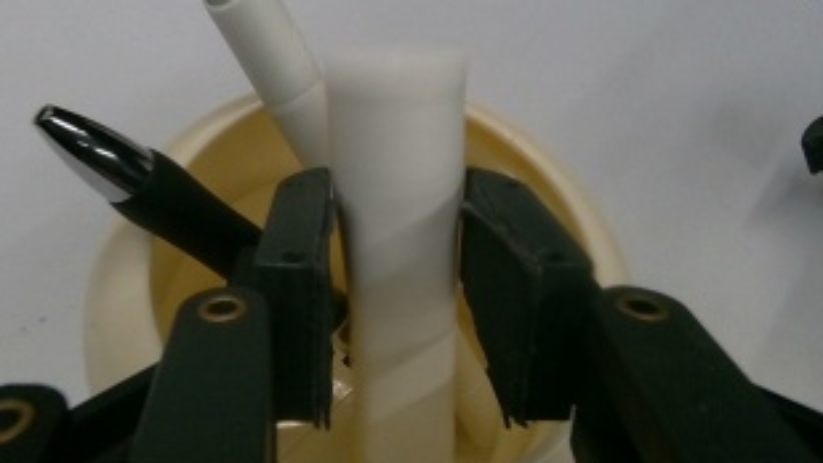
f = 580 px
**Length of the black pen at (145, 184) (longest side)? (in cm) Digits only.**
3.4

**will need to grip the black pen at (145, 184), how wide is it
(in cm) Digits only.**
1.0

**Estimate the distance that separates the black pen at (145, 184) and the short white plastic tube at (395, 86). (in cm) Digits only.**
3.9

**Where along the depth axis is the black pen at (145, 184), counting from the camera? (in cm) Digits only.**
8.5

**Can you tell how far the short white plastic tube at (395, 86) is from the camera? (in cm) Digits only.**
7.9

